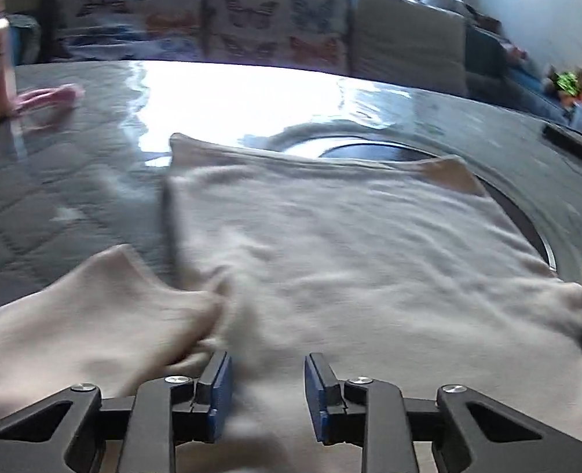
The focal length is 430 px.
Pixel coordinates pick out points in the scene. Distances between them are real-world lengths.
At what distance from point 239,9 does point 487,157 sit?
1466 mm

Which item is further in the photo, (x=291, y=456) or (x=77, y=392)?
(x=291, y=456)

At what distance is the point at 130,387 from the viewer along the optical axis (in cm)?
14.2

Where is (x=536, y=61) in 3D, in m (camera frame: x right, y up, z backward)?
(1.404, 1.005, -2.020)

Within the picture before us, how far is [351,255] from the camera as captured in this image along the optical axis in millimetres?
277

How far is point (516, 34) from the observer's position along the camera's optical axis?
2137 mm

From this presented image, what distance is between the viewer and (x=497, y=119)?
25.41 inches

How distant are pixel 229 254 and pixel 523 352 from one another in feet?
0.616

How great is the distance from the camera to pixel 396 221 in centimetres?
32.2

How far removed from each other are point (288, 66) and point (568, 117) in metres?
1.288

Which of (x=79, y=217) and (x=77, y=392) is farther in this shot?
(x=79, y=217)

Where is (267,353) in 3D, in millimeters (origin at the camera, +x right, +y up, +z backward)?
(-10, -52, -187)

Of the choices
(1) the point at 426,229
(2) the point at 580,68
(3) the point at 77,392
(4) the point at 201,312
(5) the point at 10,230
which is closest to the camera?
(3) the point at 77,392

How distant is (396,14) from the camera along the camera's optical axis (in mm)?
1763

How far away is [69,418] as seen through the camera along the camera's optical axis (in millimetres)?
73

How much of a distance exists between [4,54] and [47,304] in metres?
0.307

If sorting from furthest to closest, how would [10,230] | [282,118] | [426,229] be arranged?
[282,118] → [426,229] → [10,230]

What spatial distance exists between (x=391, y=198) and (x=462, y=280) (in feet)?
0.324

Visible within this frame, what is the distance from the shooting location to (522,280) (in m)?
0.295

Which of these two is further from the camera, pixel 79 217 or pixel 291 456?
pixel 79 217

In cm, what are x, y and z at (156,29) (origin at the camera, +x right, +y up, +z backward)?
(-52.7, 83.6, -152.2)

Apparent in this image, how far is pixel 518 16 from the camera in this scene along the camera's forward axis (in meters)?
2.101

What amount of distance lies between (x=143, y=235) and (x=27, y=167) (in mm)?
135
